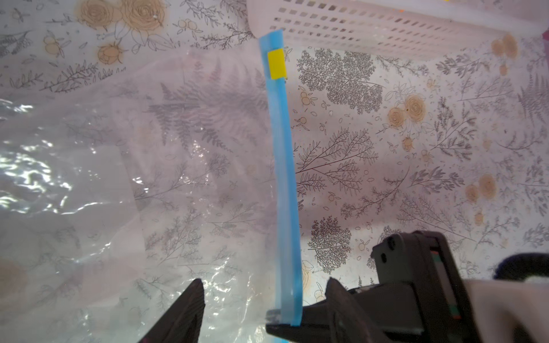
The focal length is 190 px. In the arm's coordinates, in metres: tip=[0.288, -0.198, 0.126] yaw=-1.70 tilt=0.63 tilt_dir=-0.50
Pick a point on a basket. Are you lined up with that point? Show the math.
Basket: at (412, 29)
Where the gripper would land if it went straight down: (236, 243)
Error right in the image ~ 0.177 m
Error up in the image ~ 0.213 m
Image right, in the arm's axes = (cos(yaw), sin(yaw)) = (cos(-1.70), sin(-1.70)) = (-0.129, -0.992)
Image up, in the arm's axes = (-sin(yaw), cos(yaw)) = (0.992, -0.129)
Move = error right * image right + error up * image up = 0.177 * (-0.129, -0.992) + 0.213 * (0.992, -0.129) = (0.188, -0.203) m
Target = tip + move = (0.288, -0.198) + (0.188, -0.203) = (0.476, -0.401) m
Length of the move = sqrt(0.188**2 + (-0.203)**2) = 0.277 m
Lined up (within 0.02 m)? 0.277 >= 0.02, so no
